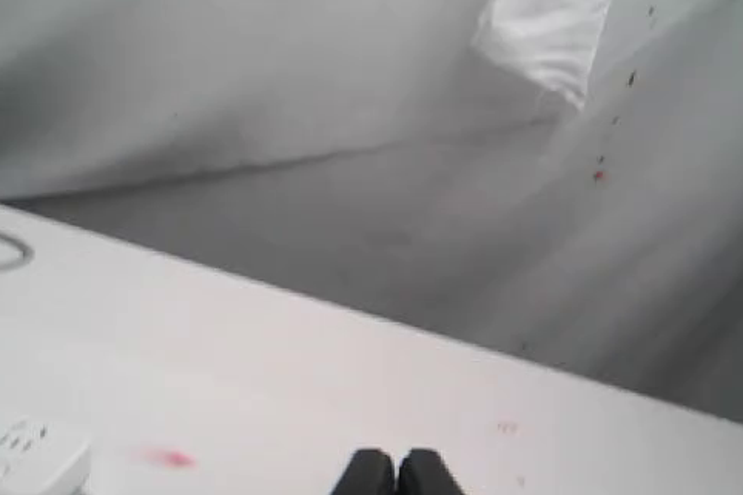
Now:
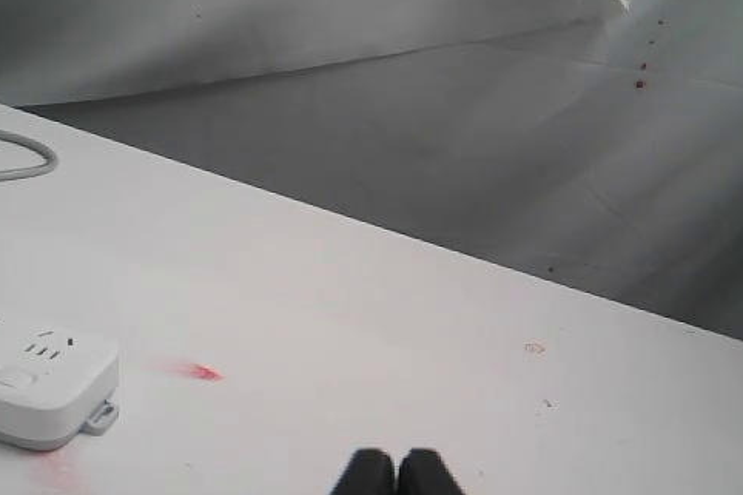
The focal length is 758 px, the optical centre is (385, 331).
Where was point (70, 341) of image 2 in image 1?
[42, 432]
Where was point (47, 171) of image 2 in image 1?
[21, 265]
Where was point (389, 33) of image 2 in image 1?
[359, 128]
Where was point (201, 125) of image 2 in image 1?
[178, 216]
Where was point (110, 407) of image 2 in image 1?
out of view
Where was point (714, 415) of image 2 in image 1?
[683, 491]
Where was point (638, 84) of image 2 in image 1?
[597, 175]
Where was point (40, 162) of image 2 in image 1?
[16, 255]
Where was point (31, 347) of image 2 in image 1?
[4, 439]
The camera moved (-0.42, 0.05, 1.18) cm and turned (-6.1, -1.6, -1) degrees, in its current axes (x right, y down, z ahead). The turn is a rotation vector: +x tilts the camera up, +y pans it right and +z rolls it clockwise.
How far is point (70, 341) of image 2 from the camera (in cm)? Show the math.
Same point in image 1: (42, 432)
Lens distortion: small
Corrected for the turn = (42, 432) rotated by (6.1, 1.6, 1) degrees = (69, 344)
Parallax in y = 344 − 341 = 3 px, too small to triangulate
Depth ≈ 40.0 cm
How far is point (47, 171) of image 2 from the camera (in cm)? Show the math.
Same point in image 1: (21, 265)
Lens distortion: small
Corrected for the turn = (21, 265) rotated by (6.1, 1.6, 1) degrees = (43, 178)
Parallax in y = 178 − 171 = 7 px, too small to triangulate
Depth ≈ 64.1 cm
